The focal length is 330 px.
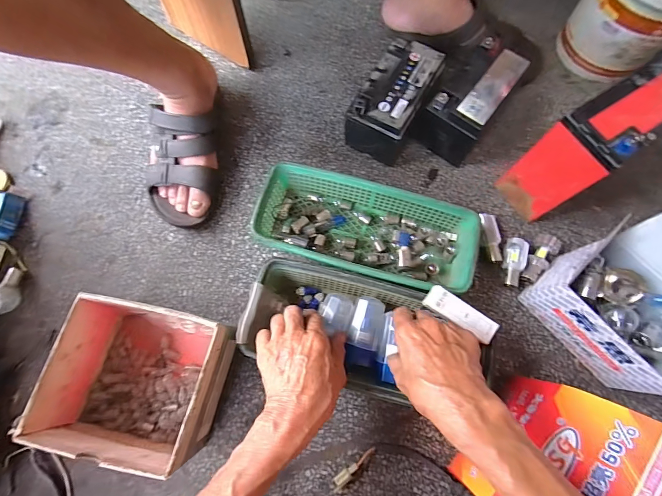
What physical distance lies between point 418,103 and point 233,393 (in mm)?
467

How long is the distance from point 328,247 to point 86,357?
1.060 feet

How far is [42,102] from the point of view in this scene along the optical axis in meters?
0.559

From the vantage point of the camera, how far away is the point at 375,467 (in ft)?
1.343

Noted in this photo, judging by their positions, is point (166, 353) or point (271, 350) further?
point (166, 353)

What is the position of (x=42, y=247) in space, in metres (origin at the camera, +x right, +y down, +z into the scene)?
(-0.423, 0.000, 0.484)

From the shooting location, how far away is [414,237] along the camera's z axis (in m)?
0.472

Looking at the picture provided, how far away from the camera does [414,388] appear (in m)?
0.283

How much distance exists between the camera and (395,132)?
44.8cm

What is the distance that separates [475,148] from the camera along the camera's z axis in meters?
0.542

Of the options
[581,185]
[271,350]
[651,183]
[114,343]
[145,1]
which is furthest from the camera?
[145,1]

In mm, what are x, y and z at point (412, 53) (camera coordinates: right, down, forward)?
(118, -282, 477)

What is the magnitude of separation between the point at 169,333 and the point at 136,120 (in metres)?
0.368

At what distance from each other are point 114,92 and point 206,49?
0.581 ft

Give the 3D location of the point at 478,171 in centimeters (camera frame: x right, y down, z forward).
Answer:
(23.8, -12.5, 53.3)

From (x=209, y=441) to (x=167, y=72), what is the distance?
466mm

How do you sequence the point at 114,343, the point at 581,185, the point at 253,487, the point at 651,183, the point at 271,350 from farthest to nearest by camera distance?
1. the point at 651,183
2. the point at 114,343
3. the point at 581,185
4. the point at 271,350
5. the point at 253,487

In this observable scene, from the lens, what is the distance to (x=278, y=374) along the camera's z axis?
32.8 centimetres

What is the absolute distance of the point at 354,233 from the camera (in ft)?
1.627

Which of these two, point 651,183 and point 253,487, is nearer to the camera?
point 253,487

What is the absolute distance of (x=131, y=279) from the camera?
1.545ft

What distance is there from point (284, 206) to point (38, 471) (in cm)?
44.5

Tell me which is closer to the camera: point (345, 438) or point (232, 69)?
point (345, 438)
